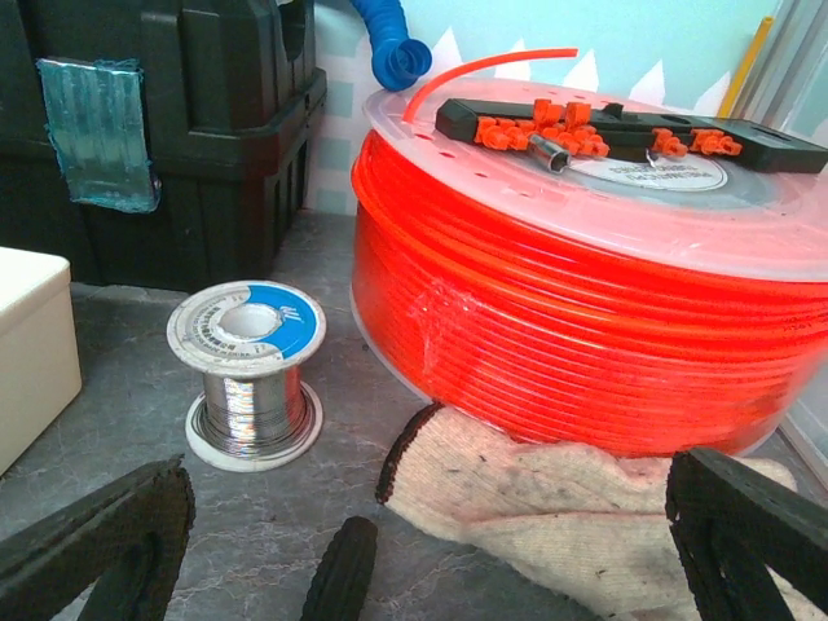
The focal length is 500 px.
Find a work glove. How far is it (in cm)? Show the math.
Pixel: (556, 503)
Opposite edges: (532, 581), (564, 444)
Apparent span = √((564 − 532)² + (581 − 444)²) = 141 px
Real span ≈ 6.1 cm
Depth = focal length × real span / apparent span = 500 × 6.1 / 141 = 21.6 cm
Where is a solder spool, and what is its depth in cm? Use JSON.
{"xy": [246, 375], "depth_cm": 19.1}
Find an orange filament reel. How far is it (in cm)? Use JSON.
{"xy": [582, 298], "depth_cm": 20.4}
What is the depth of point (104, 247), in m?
0.300
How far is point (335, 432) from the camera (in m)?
0.249
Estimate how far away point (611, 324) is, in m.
0.205
